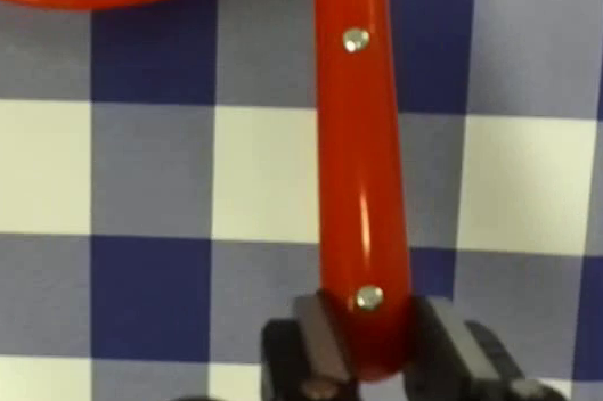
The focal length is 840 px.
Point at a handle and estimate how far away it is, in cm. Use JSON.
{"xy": [359, 160], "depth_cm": 16.7}
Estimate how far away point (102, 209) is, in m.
0.276
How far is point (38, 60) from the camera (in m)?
0.270
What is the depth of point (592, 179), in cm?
27.1
